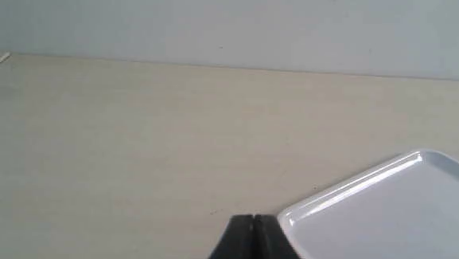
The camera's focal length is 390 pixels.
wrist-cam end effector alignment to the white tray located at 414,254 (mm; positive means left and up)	-144, -151
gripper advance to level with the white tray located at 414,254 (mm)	198
